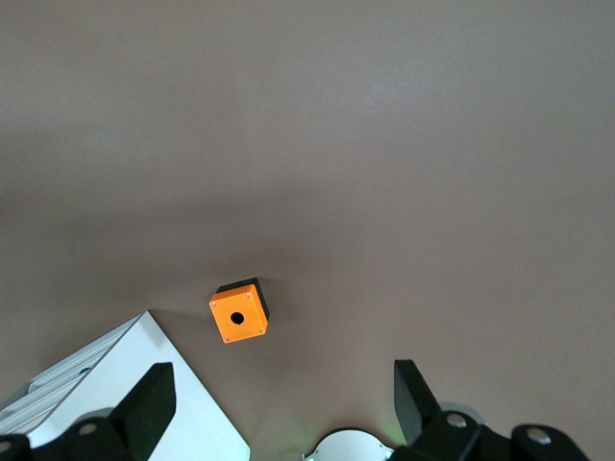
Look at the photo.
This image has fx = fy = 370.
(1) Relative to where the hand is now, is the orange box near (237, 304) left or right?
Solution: left
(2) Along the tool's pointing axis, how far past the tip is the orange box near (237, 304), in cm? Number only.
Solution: 41.9
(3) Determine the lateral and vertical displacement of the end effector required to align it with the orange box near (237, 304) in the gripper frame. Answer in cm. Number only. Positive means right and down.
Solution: (-10.0, 10.5)
